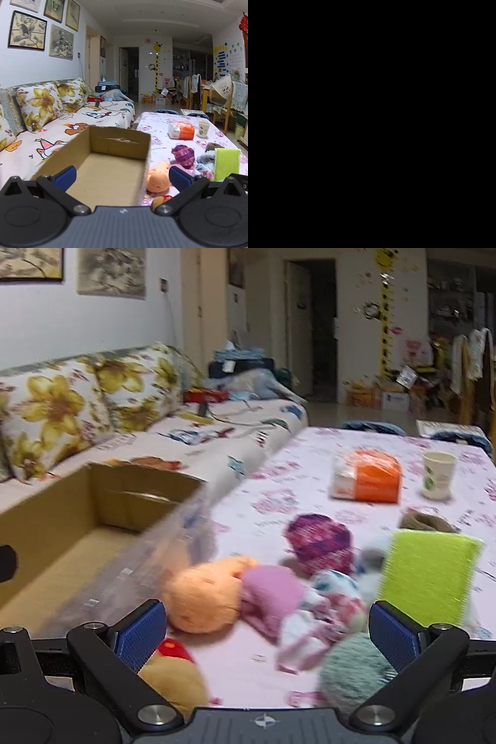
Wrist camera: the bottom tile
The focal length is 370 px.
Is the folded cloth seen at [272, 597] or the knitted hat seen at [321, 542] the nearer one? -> The folded cloth.
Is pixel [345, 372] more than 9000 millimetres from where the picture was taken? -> No.
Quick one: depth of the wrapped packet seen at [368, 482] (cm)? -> 60.1 centimetres.
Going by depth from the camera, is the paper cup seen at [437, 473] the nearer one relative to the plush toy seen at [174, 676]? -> No.
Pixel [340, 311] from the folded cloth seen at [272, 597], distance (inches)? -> 168.9 inches.
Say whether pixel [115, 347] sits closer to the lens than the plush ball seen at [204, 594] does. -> No.
